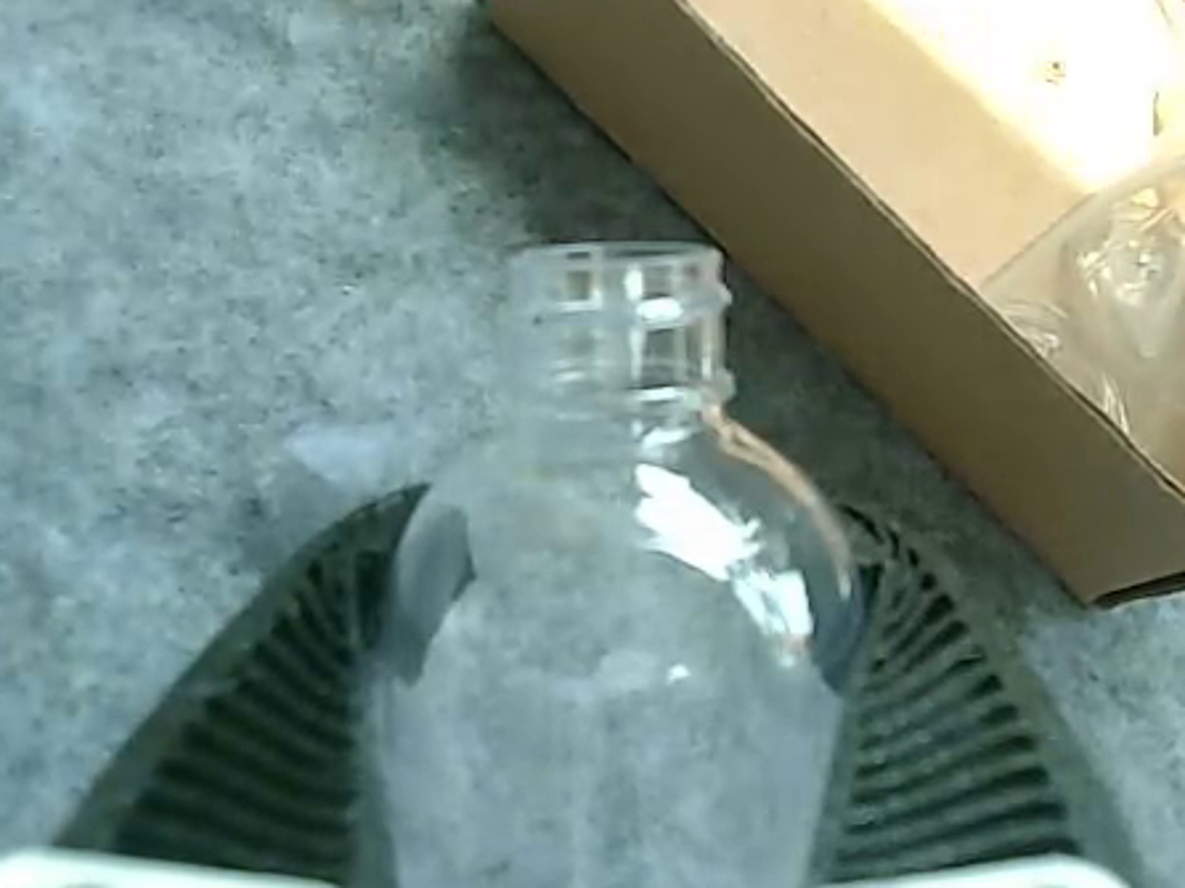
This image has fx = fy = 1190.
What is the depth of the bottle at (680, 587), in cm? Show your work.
Physical size ~ 4.2 cm
Edge pixels: (391, 587), (854, 587)
Apparent size = 854 - 391 = 463 px
Distance = focal length * physical size / apparent size = 1190 * 4.2 / 463 = 10.8 cm
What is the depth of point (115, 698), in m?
0.148
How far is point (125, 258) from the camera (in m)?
0.172
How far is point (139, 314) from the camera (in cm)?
16.9
